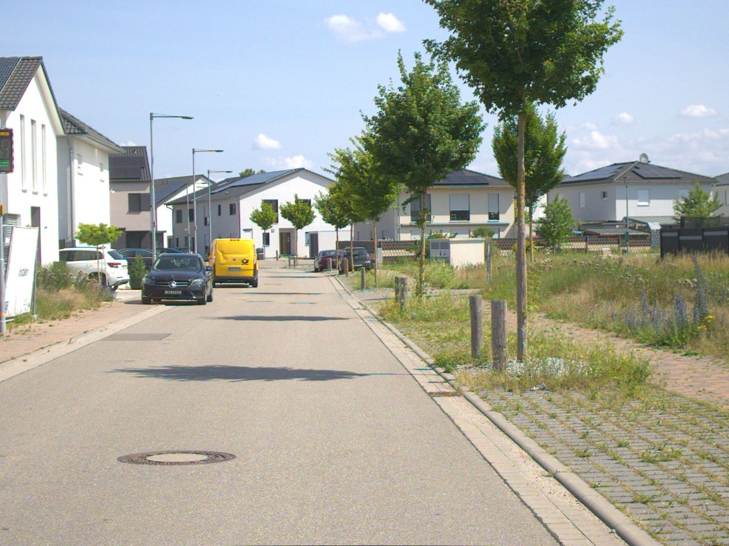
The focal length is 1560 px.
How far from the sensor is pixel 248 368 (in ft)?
65.3

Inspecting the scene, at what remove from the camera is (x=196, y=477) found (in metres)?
10.4

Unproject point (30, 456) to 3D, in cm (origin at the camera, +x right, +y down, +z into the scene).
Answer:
(-245, 134, 1144)

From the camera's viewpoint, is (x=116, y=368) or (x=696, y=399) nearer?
(x=696, y=399)

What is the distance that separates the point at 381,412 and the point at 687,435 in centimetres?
349

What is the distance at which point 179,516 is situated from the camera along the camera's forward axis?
29.3ft

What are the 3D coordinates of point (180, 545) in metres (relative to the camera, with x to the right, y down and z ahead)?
(-0.95, 1.40, 8.05)

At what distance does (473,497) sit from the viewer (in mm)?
9712

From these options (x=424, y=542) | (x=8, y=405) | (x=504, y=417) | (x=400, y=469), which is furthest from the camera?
(x=8, y=405)

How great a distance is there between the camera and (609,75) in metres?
18.5

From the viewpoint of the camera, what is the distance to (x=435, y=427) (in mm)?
13475

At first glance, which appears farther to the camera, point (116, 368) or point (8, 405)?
point (116, 368)

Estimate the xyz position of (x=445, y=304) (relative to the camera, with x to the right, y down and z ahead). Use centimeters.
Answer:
(168, 65, 3241)

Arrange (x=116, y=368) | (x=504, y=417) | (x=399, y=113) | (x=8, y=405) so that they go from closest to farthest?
(x=504, y=417), (x=8, y=405), (x=116, y=368), (x=399, y=113)

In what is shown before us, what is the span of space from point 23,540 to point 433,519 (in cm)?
229

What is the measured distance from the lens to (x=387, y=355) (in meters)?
22.4

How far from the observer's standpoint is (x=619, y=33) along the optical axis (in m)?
18.1

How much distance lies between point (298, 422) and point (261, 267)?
163 feet

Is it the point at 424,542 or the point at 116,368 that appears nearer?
the point at 424,542

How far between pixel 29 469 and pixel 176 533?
268cm

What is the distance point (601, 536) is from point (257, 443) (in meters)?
4.42

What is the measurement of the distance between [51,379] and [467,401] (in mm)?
5265

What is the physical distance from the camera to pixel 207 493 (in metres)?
9.71
